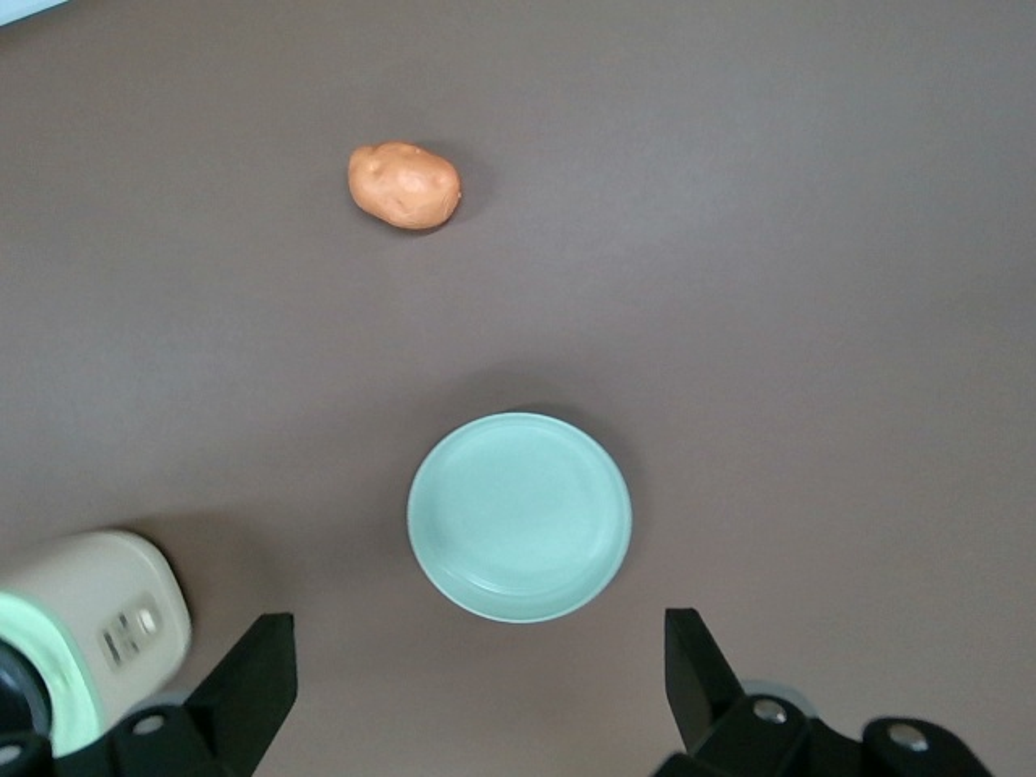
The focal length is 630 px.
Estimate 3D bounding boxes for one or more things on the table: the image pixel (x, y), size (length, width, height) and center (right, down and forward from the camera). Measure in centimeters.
light blue object: [513, 517], [19.6, 19.3, 2.1], [0.2, 12.0, 57.5] cm

